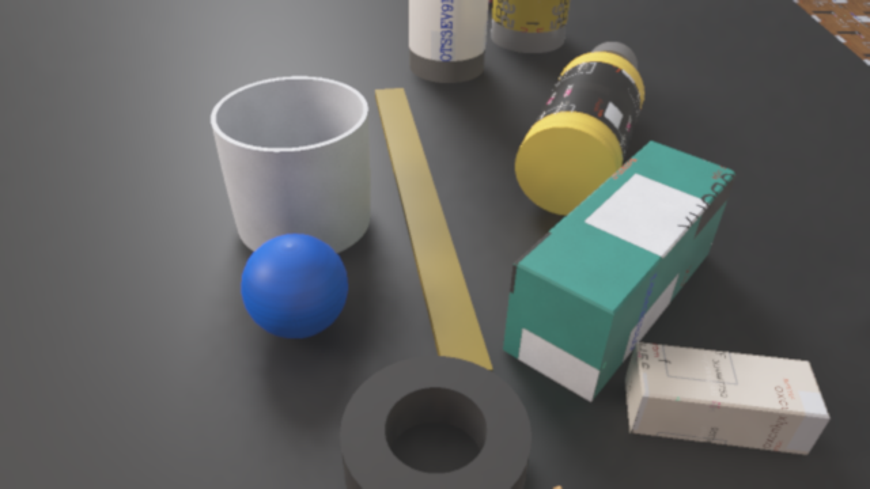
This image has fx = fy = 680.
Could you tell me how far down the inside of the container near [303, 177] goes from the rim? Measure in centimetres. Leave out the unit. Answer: 5.1
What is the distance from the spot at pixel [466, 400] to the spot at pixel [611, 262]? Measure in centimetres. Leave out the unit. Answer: 6.8
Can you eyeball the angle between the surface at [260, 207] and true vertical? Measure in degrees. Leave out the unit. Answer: 1
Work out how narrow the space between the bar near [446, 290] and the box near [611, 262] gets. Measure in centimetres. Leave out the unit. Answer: 0.7
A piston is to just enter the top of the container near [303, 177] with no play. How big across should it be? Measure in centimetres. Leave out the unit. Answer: 6.2
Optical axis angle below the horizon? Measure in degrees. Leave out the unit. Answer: 39
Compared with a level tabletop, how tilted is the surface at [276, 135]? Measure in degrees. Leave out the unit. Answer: 89
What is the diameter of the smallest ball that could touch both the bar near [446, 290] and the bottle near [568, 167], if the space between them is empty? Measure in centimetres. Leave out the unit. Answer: 3.9
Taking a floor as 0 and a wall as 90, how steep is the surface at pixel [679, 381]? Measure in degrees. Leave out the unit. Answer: 0
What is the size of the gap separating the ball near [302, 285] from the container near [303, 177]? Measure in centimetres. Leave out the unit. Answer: 1.7
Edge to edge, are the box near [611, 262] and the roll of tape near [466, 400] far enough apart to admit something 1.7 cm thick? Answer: yes
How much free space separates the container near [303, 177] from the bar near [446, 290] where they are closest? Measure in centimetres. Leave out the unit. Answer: 1.6
